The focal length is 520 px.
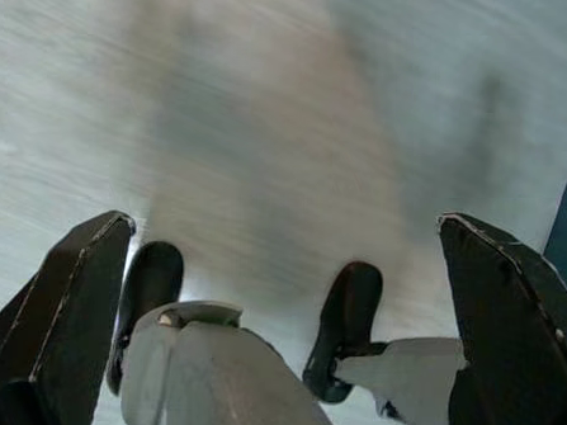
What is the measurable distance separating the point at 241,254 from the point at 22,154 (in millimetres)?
276

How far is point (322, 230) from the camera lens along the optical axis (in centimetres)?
65.7

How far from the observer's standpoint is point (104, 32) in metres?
0.563

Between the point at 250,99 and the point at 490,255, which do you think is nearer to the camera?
the point at 490,255

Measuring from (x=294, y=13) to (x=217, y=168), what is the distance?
213mm

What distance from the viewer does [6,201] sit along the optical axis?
0.552m

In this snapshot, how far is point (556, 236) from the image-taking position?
768 millimetres

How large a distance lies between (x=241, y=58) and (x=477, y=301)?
557mm

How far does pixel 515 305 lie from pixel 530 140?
712 millimetres

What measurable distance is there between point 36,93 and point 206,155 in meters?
0.201

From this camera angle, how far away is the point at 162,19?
22.82 inches

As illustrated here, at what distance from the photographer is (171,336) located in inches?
12.37

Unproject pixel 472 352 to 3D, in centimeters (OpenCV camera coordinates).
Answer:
(3.4, 2.5, 9.7)

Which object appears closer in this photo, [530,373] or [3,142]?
[530,373]

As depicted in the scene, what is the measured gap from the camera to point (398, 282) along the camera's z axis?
2.269 feet

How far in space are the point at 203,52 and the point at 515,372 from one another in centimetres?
57.1

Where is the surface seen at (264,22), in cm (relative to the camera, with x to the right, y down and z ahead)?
(-2.3, -23.0, 61.1)

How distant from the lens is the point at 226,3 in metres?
0.597

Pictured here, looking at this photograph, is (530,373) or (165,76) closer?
(530,373)

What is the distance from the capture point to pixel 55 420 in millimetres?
72

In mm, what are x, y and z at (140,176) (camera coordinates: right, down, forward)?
(-165, -41, 585)
